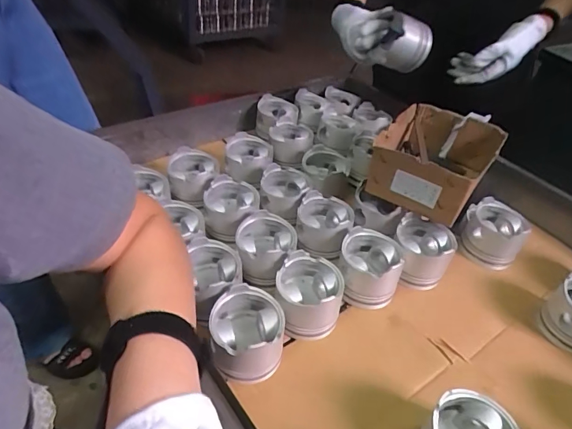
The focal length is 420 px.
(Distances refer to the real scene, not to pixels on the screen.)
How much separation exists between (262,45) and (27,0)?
7.214ft

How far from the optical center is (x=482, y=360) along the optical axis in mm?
588

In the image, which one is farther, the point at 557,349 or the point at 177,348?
the point at 557,349

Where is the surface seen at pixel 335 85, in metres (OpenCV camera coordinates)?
(0.133, -0.341, 1.105)

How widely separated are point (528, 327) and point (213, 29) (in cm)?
234.5

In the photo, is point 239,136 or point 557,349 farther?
point 239,136

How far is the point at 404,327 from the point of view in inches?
23.72

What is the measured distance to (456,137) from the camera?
0.784 m

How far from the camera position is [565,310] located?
0.607m

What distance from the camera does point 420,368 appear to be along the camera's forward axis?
563 millimetres

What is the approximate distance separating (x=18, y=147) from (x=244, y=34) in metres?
2.671

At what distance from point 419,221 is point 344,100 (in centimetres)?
53.0

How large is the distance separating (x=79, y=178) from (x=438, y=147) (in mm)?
731

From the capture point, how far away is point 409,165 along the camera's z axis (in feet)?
2.073

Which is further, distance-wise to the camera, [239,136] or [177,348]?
[239,136]

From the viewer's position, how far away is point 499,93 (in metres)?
0.986

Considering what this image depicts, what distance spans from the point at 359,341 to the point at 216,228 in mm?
286

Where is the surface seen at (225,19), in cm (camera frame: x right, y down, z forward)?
(-34.5, -111.0, 237.7)

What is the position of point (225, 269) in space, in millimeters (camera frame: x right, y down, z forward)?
(-84, 77, 581)

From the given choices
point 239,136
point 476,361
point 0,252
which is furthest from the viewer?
point 239,136

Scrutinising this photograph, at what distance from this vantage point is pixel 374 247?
25.44 inches

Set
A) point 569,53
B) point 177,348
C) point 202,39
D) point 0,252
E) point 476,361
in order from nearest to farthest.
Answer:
point 0,252 < point 177,348 < point 476,361 < point 569,53 < point 202,39

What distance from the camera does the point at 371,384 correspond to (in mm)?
535
